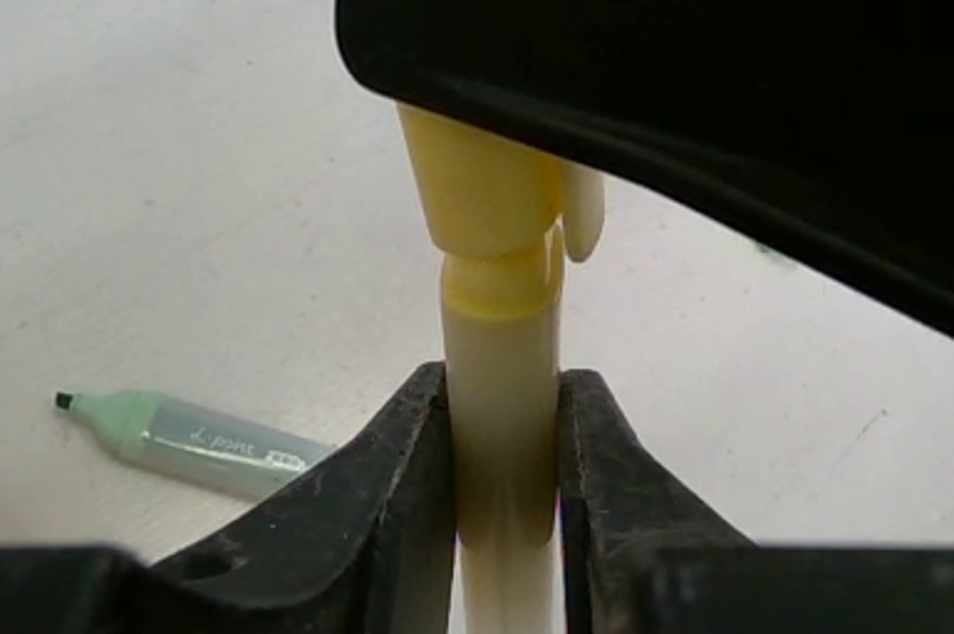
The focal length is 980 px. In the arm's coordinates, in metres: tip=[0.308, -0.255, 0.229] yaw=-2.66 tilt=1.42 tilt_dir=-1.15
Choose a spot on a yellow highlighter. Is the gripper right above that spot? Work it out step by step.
Yellow highlighter: pixel (506, 209)
Going straight down, the gripper lands at: (511, 391)
Error right in the image ≈ -0.017 m
Error up in the image ≈ -0.002 m
Image right, in the arm's axes = (cos(yaw), sin(yaw)) = (cos(-2.66), sin(-2.66)) = (-0.886, -0.463)
Image up, in the arm's axes = (-sin(yaw), cos(yaw)) = (0.463, -0.886)
Move = error right · image right + error up · image up = -0.017 · (-0.886, -0.463) + (-0.002) · (0.463, -0.886) = (0.014, 0.010) m
Target = tip + move = (0.308, -0.255) + (0.014, 0.010) = (0.322, -0.245) m
Length of the move = √(0.014² + 0.010²) = 0.017 m
Lined up (within 0.02 m)? 0.017 < 0.02, so yes
